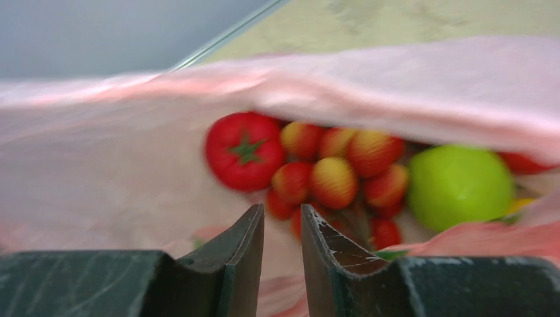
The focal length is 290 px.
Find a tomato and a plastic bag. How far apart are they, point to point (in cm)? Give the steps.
Tomato: pixel (244, 151), depth ≈ 26.7 cm
Plastic bag: pixel (109, 186), depth ≈ 34.0 cm
Offset in the image plane ≈ 17.6 cm
Depth offset = 34.0 − 26.7 = 7.3 cm
Distance = √(offset in the image plane² + depth offset²) = √(17.6² + 7.3²) = 19.1 cm
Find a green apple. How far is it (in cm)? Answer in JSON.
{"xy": [461, 189], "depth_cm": 21.0}
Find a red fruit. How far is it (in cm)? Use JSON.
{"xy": [385, 234], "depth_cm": 23.5}
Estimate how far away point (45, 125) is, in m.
0.36
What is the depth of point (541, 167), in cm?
22.1
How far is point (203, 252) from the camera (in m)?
0.08
